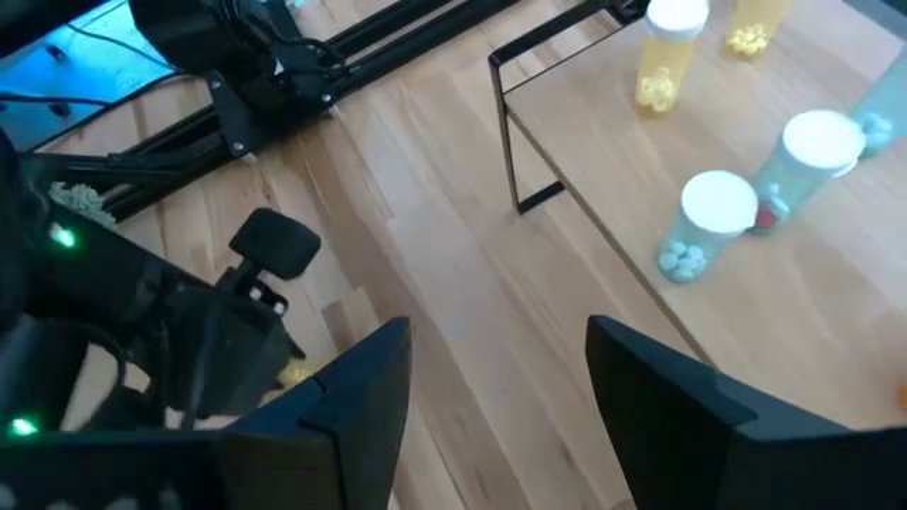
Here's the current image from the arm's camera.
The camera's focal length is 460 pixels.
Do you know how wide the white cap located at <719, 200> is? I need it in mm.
26mm.
